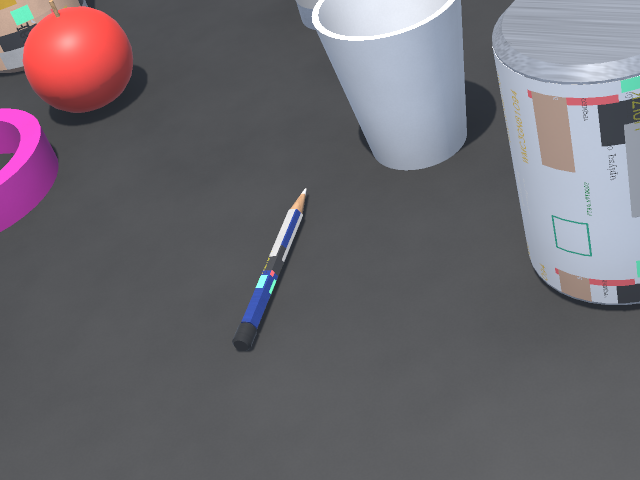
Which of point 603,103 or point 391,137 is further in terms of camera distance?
point 391,137

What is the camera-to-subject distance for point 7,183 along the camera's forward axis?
53.9 centimetres

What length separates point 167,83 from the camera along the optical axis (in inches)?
24.57

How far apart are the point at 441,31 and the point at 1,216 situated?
10.09 inches

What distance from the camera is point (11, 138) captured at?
59.9 cm

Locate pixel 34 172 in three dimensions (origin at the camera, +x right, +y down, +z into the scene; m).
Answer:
(-0.155, -0.037, 0.554)

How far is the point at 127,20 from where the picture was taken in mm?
708

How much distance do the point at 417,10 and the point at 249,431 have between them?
0.729 feet

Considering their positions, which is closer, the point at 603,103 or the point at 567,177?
the point at 603,103

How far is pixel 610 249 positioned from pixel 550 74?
0.08 metres

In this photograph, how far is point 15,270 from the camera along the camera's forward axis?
517 mm

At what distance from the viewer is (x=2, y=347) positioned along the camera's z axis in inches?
18.61

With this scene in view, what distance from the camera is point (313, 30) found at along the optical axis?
626 mm

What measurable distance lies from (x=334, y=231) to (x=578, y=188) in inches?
5.68

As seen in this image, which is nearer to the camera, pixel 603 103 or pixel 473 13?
pixel 603 103

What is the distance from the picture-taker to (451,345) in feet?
1.31

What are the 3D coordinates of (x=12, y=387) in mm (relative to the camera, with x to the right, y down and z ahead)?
(-136, 65, 450)
